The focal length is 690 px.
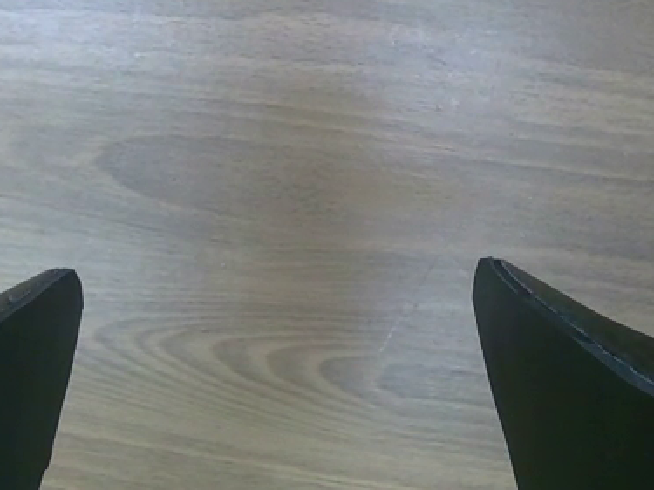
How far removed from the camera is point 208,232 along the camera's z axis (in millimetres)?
260

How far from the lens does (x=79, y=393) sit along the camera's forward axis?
27.5 centimetres

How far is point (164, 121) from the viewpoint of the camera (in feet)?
0.823

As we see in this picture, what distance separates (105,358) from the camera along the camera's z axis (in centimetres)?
27.1

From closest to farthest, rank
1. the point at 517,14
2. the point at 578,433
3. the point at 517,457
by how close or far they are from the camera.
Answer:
the point at 578,433 < the point at 517,457 < the point at 517,14

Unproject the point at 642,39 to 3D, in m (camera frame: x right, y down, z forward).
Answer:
(0.112, -0.073, 0.242)

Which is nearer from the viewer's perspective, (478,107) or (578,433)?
(578,433)

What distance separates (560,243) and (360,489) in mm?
124

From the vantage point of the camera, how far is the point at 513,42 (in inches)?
9.56

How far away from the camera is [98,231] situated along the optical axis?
0.260 metres

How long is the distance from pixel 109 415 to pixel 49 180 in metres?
0.096

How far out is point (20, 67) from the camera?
0.812 feet

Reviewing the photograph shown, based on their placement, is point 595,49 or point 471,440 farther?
point 471,440

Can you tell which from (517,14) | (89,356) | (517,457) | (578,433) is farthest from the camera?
(89,356)

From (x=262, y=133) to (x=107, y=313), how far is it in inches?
3.65

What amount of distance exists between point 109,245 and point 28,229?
32mm

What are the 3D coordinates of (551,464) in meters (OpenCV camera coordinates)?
(0.035, 0.034, 0.110)

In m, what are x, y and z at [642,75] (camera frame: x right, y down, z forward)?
(0.112, -0.060, 0.245)

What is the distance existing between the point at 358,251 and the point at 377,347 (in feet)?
0.125

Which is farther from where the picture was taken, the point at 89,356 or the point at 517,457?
the point at 89,356

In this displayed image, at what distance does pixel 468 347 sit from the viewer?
26.8 centimetres

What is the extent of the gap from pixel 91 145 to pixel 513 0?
163 millimetres

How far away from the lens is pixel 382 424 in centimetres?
27.5
